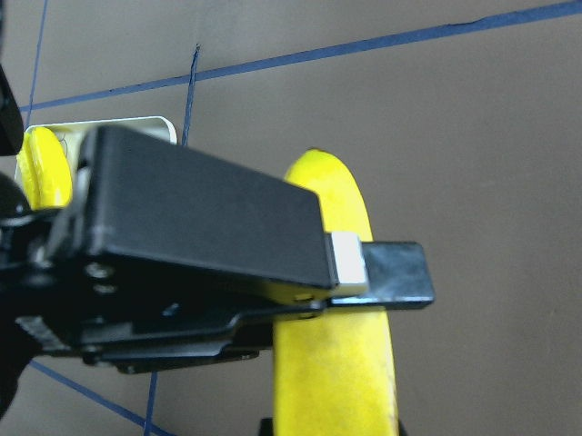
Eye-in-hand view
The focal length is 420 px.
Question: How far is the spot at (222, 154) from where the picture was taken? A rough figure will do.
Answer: About 18 inches.

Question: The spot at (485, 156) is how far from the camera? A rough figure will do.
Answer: About 12 inches.

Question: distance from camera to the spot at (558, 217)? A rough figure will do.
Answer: About 11 inches.

